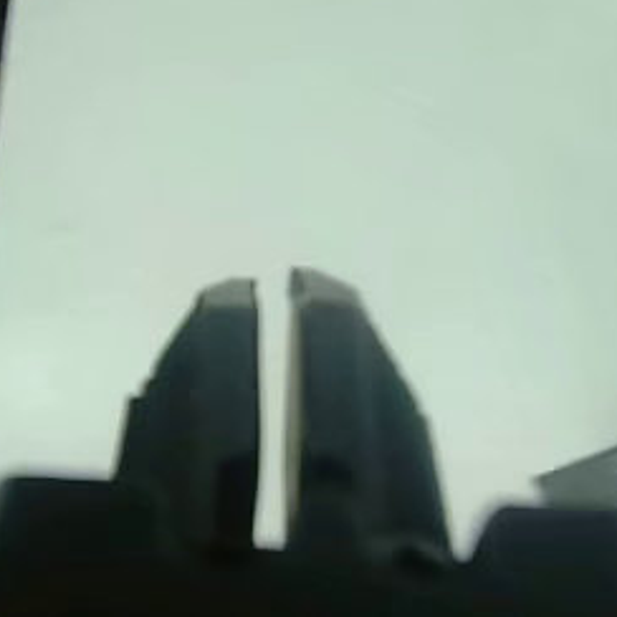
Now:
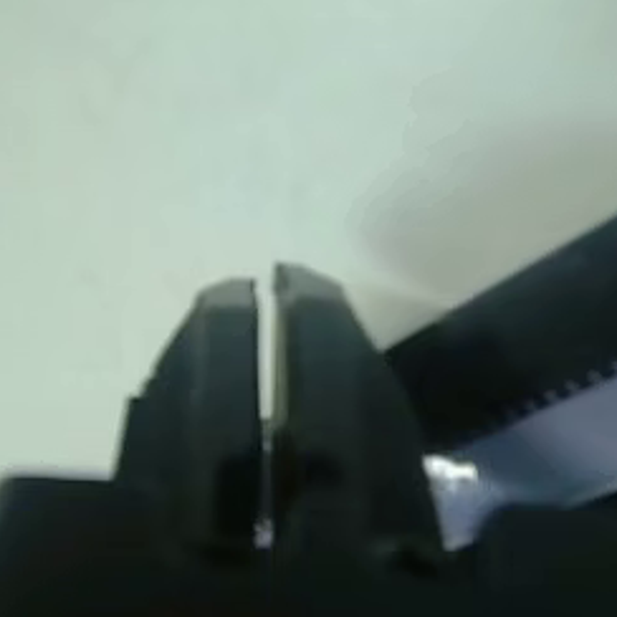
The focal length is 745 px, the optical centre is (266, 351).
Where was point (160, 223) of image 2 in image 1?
out of view
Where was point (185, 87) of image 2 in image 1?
out of view
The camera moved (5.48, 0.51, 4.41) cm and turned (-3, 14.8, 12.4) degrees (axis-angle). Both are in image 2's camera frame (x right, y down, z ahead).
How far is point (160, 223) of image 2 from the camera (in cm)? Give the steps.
Match in image 1: out of view, so can't triangulate
Depth by eye ~ 14.6 cm
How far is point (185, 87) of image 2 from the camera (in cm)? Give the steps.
Match in image 1: out of view, so can't triangulate
Depth by eye ~ 13.4 cm
